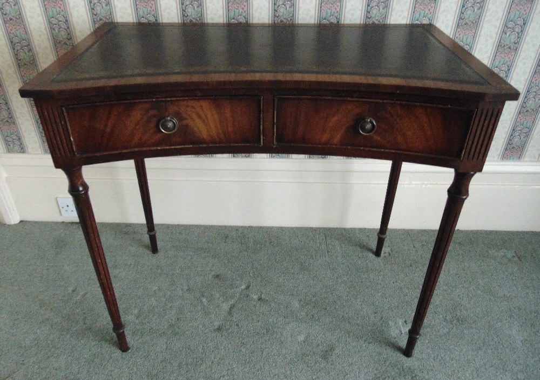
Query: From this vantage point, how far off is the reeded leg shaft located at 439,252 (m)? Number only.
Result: 1.296
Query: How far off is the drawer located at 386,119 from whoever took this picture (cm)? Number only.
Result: 115.8
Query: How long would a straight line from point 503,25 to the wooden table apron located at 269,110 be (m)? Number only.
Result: 0.777
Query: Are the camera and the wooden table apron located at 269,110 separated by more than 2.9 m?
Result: No.
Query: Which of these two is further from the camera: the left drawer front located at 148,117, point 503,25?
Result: point 503,25
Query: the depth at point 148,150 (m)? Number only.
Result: 1.200
